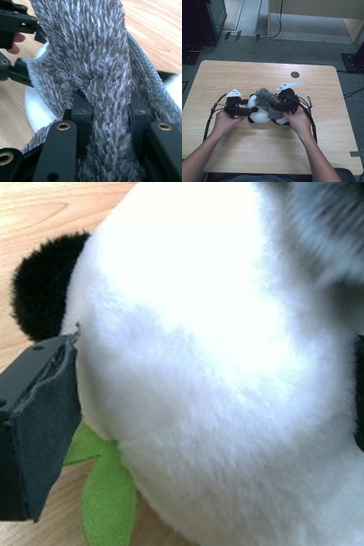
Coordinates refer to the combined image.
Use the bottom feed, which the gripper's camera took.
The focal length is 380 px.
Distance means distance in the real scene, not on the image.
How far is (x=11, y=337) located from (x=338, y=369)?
0.131 meters

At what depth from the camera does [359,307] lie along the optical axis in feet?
0.335

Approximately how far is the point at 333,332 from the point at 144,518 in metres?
0.093

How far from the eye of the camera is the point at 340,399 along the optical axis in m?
0.092

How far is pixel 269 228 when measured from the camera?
0.110 metres

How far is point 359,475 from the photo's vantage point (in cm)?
9.4

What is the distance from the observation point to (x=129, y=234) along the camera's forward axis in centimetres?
9.8

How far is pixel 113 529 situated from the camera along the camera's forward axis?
0.134 m

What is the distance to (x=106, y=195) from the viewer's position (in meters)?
0.240

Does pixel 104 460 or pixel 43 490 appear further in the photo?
pixel 104 460

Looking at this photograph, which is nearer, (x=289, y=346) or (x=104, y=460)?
(x=289, y=346)

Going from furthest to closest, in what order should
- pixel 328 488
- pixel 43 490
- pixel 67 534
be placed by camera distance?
pixel 67 534
pixel 328 488
pixel 43 490

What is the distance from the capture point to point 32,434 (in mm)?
71

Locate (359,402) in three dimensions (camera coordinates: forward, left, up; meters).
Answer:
(0.091, -0.042, -0.009)

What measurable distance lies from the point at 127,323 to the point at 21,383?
0.031 metres

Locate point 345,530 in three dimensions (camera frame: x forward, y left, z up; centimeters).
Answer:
(11.1, -4.7, -4.8)

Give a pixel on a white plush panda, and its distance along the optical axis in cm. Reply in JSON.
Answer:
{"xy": [212, 362], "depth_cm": 10.8}

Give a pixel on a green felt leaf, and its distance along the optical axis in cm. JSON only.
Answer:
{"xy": [104, 493], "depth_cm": 14.0}

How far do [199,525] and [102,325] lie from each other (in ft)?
0.218
